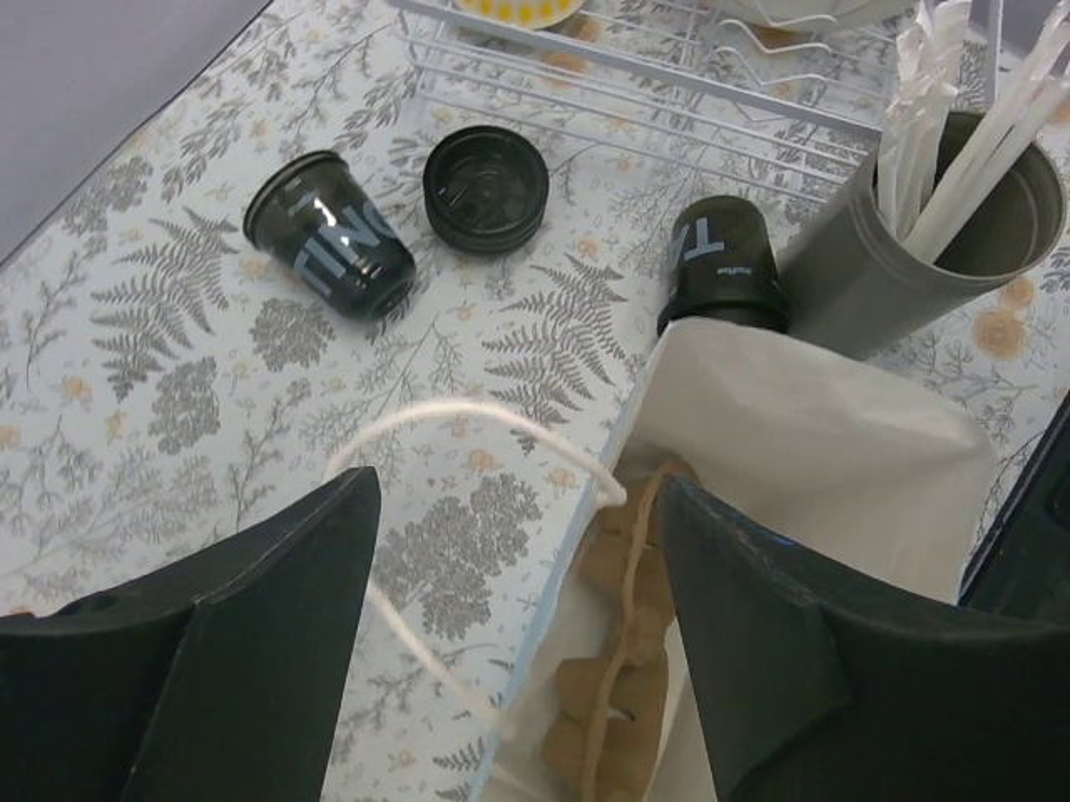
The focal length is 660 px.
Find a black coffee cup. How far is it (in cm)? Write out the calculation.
Position in the image: (310, 218)
Edges: (300, 275), (372, 203)
Apparent size = sqrt((372 - 300)^2 + (275 - 203)^2) = 102 px
Actual size ≈ 6.9 cm
Depth = focal length * actual size / apparent size = 660 * 6.9 / 102 = 44.6 cm
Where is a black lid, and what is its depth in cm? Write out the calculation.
Position in the image: (485, 174)
Edges: (485, 126), (485, 254)
Apparent size = 254 - 126 = 128 px
Actual size ≈ 9.4 cm
Depth = focal length * actual size / apparent size = 660 * 9.4 / 128 = 48.5 cm
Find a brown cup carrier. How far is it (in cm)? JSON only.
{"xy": [604, 742], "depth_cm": 41.3}
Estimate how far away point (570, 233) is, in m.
0.51
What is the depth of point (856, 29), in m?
0.55
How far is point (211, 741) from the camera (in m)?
0.07
